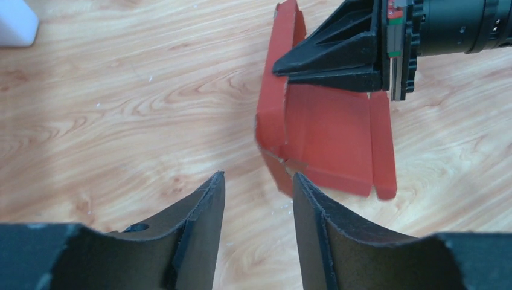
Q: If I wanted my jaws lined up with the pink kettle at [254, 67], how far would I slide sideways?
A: No pink kettle in view, so I can't say.
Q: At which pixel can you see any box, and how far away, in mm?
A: [329, 133], 281 millimeters
